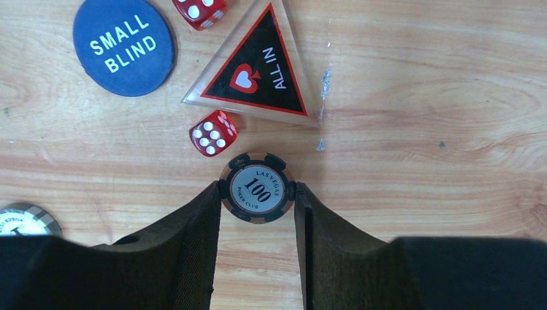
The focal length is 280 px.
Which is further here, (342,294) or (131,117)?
(131,117)

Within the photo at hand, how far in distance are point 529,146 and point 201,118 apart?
17.6 centimetres

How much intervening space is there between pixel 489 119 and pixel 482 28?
46 mm

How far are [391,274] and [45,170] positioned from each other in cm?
19.1

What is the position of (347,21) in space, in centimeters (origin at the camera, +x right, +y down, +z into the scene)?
(3.6, -6.1, 12.8)

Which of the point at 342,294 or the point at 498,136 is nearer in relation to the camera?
the point at 342,294

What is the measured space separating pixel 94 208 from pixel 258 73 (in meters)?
0.13

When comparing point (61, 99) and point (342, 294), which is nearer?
point (342, 294)

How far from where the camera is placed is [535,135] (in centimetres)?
14.5

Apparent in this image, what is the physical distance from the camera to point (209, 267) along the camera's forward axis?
0.12m

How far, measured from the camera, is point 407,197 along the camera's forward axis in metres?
0.16

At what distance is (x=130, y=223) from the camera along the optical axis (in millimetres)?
172

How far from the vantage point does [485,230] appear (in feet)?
0.55

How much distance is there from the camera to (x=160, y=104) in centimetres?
14.5

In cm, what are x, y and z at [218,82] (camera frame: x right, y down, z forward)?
(-2.6, -3.5, 13.7)

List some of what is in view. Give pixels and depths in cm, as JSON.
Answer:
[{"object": "blue SMALL BLIND button", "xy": [124, 46], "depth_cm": 13.1}]

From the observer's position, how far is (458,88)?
138mm

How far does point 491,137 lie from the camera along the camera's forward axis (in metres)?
0.15
